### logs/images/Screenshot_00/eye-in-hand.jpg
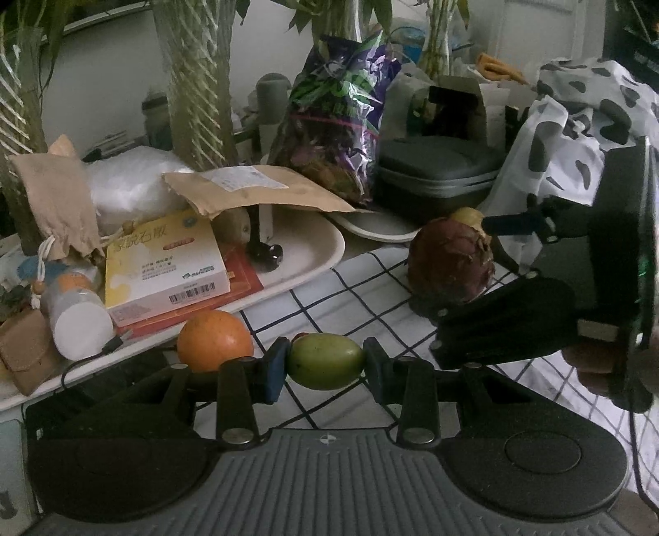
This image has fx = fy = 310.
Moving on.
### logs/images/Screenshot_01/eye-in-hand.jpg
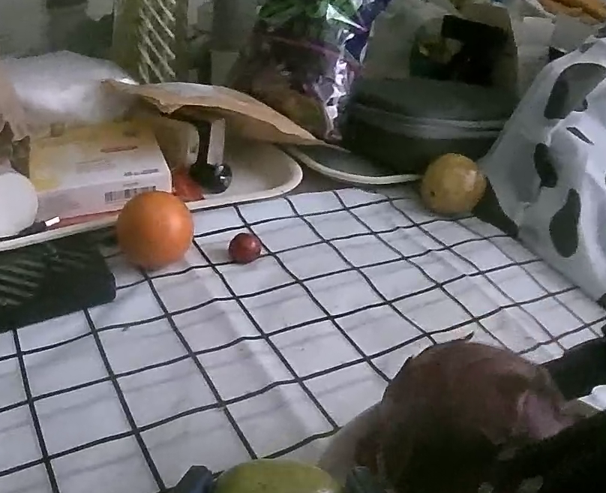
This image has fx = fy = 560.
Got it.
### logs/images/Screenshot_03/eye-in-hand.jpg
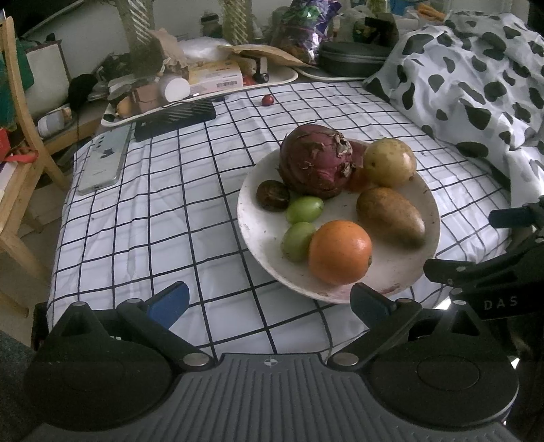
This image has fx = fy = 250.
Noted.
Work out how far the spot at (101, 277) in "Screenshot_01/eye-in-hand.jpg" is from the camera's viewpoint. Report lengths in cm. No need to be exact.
The depth is 35 centimetres.
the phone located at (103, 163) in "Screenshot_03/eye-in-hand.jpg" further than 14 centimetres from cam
yep
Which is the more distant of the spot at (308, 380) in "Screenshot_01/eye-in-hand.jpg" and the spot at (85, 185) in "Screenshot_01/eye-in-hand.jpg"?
Farther: the spot at (85, 185) in "Screenshot_01/eye-in-hand.jpg"
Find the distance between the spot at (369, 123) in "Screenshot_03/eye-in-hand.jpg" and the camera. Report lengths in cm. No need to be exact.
About 38 centimetres from the camera.
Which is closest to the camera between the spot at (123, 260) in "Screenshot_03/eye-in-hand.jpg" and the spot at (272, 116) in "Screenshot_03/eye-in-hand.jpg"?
That's the spot at (123, 260) in "Screenshot_03/eye-in-hand.jpg".
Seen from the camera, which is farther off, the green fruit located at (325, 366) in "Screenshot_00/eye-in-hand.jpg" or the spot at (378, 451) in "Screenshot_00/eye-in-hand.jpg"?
Farther: the green fruit located at (325, 366) in "Screenshot_00/eye-in-hand.jpg"
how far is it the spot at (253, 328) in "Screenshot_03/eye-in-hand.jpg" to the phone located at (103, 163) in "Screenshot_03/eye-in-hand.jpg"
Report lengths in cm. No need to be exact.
~34 centimetres
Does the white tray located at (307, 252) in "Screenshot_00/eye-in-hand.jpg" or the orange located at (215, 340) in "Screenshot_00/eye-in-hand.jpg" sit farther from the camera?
The white tray lies farther out.
